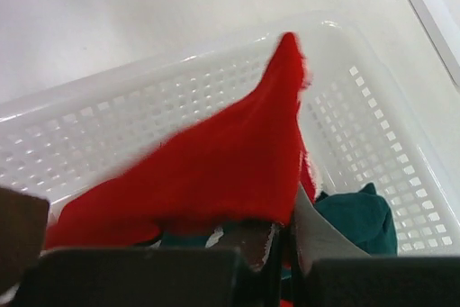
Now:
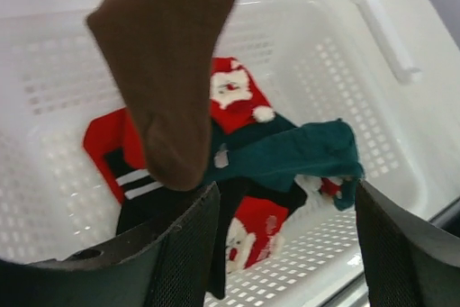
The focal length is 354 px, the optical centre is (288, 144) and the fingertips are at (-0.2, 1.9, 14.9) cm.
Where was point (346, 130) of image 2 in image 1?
[378, 210]
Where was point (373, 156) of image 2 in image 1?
[417, 224]
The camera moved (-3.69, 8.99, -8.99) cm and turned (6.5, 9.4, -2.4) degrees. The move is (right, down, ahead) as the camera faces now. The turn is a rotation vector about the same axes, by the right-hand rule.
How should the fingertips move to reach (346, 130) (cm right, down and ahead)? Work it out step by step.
In image 1: (378, 210)
Lens distortion: small
Without the rotation = (378, 210) rotated by (-6.5, -9.4, 2.4) degrees = (316, 253)
Disparity in y = 253 - 130 = 123 px
Pixels from centre = 253 - 144 = 109 px
Depth = (focal length * move down - pixels from centre * move ahead) / disparity = (354 * 8.99 - 109 * (-8.99)) / 123 = (3182.46 - (-979.91)) / 123 = 4162.37 / 123 = 33.8 cm
Right of the camera = (x - centre x) * depth / focal length = (346 - 288) * 33.8 / 354 = 5.5 cm
Down from the camera = (y - centre y) * depth / focal length = (130 - 144) * 33.8 / 354 = -1.3 cm
Offset = (right, down, depth) - fingertips = (5.5, -1.3, 33.8) - (-0.2, 1.9, 14.9) = (5.7, -3.2, 18.9) cm
Would the fingertips close on that exact spot? no
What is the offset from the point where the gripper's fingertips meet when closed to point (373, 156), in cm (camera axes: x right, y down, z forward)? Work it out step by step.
In image 1: (417, 224)
Lens distortion: small
Without the rotation = (417, 224) rotated by (-6.5, -9.4, 2.4) degrees = (353, 267)
Disparity in y = 267 - 156 = 111 px
Pixels from centre = 267 - 144 = 123 px
Depth = (focal length * move down - pixels from centre * move ahead) / disparity = (354 * 8.99 - 123 * (-8.99)) / 111 = (3182.46 - (-1105.77)) / 111 = 4288.23 / 111 = 38.6 cm
Right of the camera = (x - centre x) * depth / focal length = (373 - 288) * 38.6 / 354 = 9.3 cm
Down from the camera = (y - centre y) * depth / focal length = (156 - 144) * 38.6 / 354 = 1.3 cm
Offset = (right, down, depth) - fingertips = (9.3, 1.3, 38.6) - (-0.2, 1.9, 14.9) = (9.5, -0.6, 23.7) cm
Would the fingertips close on that exact spot? no
